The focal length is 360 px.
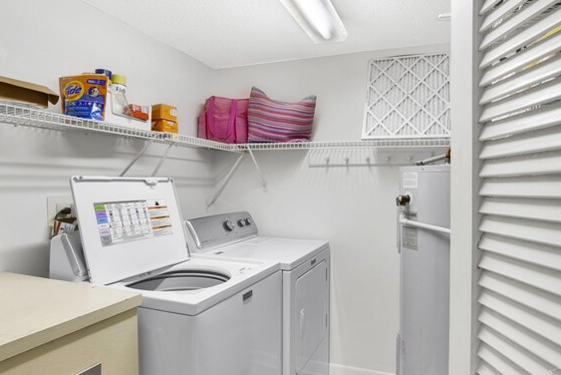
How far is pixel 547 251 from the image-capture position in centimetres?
54

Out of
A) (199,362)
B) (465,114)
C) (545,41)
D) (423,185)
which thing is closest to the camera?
(545,41)

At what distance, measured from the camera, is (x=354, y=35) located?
2.59 meters

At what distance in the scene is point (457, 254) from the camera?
2.50 ft

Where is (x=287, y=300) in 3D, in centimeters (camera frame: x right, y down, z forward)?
(4, 69, 217)

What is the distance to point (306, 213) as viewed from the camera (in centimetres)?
305

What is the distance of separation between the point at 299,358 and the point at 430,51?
95.2 inches

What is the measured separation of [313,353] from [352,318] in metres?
0.51

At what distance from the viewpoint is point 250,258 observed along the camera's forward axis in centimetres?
221

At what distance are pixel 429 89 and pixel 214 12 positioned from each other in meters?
1.55

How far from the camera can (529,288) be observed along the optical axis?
580mm

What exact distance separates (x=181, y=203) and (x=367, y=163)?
1.55 meters

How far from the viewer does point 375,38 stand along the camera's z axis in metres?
2.65

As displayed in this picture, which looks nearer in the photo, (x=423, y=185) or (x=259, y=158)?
(x=423, y=185)

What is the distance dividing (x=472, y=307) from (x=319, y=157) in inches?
93.3

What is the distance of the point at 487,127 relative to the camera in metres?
0.69

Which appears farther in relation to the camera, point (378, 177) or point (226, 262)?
point (378, 177)

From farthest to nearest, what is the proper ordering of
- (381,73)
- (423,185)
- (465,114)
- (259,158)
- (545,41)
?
1. (259,158)
2. (381,73)
3. (423,185)
4. (465,114)
5. (545,41)

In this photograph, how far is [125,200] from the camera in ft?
6.43

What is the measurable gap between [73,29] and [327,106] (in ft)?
6.05

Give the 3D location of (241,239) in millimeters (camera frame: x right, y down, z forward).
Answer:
(-310, 418, 2868)

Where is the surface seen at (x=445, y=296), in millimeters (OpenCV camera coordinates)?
(819, 540, 1767)

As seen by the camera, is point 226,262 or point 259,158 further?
point 259,158
